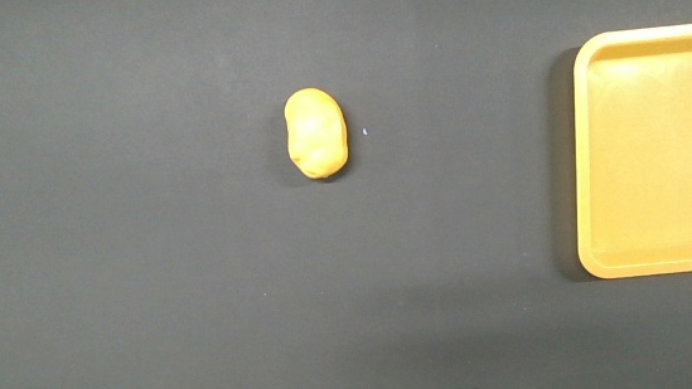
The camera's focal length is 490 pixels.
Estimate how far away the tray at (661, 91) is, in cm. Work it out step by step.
True span ≈ 26.2 cm
Edge pixels: (660, 28), (660, 272)
Span in pixels = 272 − 28 = 244 px
Depth = focal length × true span ÷ span in pixels = 490 × 26.2 ÷ 244 = 52.6 cm
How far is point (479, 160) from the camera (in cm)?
54.8
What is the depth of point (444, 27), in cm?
52.6
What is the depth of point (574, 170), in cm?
54.9
